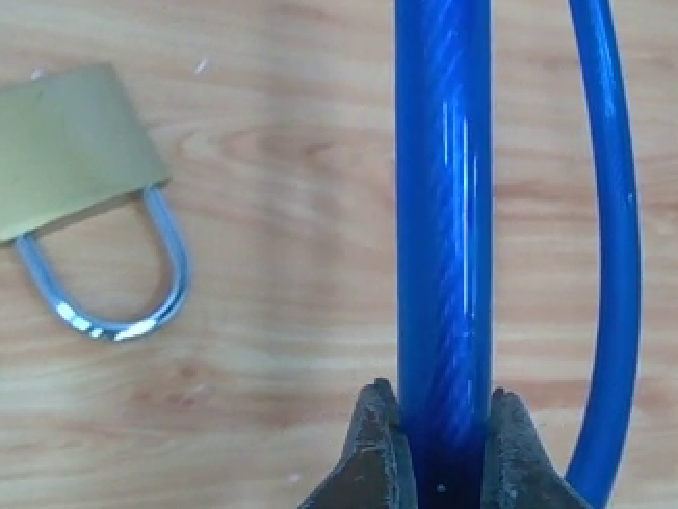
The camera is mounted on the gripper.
Prompt: How much does the padlock at [53, 150] measure along its longest side?
Response: About 100 mm

Prompt: how wide the padlock at [53, 150] is?
Response: About 64 mm

Prompt: Estimate depth: the padlock at [53, 150].
Response: About 323 mm

